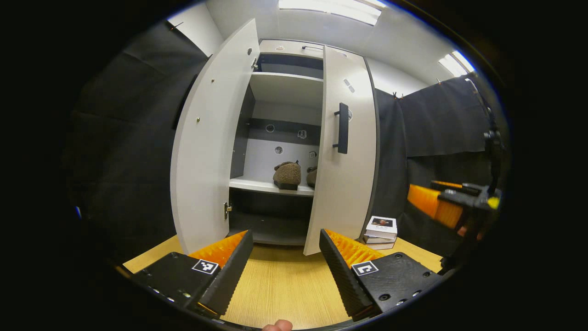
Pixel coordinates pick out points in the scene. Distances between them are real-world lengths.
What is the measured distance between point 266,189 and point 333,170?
207 millimetres

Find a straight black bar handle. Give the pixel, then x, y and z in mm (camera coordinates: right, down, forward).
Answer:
(342,128), at (113, -102, 310)

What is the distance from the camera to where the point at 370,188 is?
400 millimetres

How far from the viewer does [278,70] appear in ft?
1.926

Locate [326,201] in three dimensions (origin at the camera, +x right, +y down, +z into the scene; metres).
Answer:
(0.074, 0.085, 0.310)

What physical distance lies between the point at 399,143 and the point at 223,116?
1.292 metres

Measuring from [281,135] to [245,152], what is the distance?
19.6 centimetres

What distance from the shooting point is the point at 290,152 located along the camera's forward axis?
694mm

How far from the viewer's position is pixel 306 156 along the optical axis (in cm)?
70.4

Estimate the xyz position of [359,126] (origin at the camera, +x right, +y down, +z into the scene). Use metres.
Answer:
(0.181, -0.127, 0.359)

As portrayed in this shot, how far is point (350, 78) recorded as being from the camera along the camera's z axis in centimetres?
34.7

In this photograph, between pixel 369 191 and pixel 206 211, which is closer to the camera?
pixel 206 211

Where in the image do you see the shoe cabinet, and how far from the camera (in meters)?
(285, 138), 0.681 meters

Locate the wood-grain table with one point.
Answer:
(285, 285)

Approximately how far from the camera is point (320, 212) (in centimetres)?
30.2

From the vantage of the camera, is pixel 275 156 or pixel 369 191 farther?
pixel 275 156

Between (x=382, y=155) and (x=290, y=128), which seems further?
(x=382, y=155)

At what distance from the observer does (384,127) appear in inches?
40.24

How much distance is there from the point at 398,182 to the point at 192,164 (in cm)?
135.8

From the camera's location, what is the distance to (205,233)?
254 millimetres
